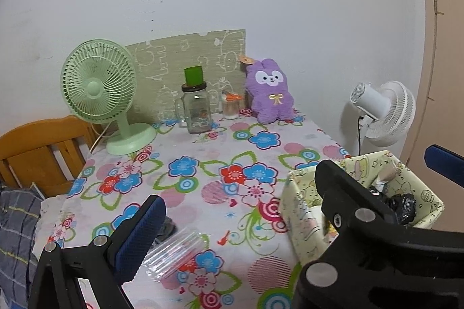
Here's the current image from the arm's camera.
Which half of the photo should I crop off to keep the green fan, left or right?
right
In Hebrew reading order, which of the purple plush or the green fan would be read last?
the green fan
